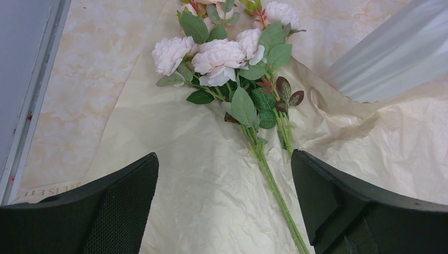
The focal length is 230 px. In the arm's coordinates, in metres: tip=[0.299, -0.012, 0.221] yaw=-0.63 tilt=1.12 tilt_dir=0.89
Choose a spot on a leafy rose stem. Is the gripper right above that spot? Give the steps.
Leafy rose stem: pixel (249, 132)
Where the gripper would land: (211, 172)
Offset right in the picture ≈ 0.052 m
Offset up in the picture ≈ 0.058 m
Picture right, in the arm's axes = (cos(yaw), sin(yaw)) = (cos(-0.63), sin(-0.63)) = (0.808, -0.589)
Picture up, in the arm's axes = (-sin(yaw), cos(yaw)) = (0.589, 0.808)
Move = offset right * picture right + offset up * picture up = 0.052 * (0.808, -0.589) + 0.058 * (0.589, 0.808) = (0.076, 0.016) m
New position = tip + move = (0.299, -0.012) + (0.076, 0.016) = (0.375, 0.004) m
Length of the move = sqrt(0.076^2 + 0.016^2) = 0.078 m
Lined up (within 0.02 m)? 0.078 >= 0.02, so no
